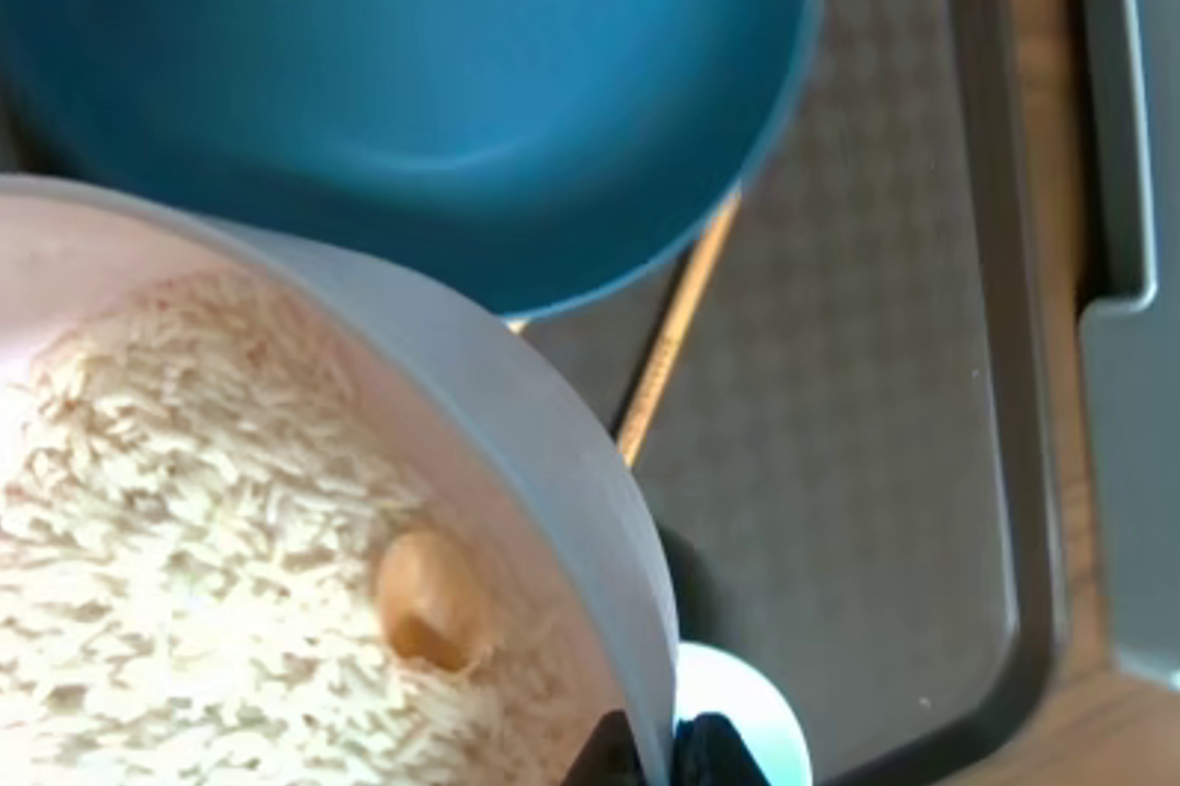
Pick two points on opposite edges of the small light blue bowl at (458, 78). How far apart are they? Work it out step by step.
Physical span ≈ 18.1 cm
Opposite edges: (16, 99), (793, 99)
Apparent span = 793 - 16 = 777 px
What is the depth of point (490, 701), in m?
0.113
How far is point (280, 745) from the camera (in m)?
0.117
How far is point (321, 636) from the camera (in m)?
0.115
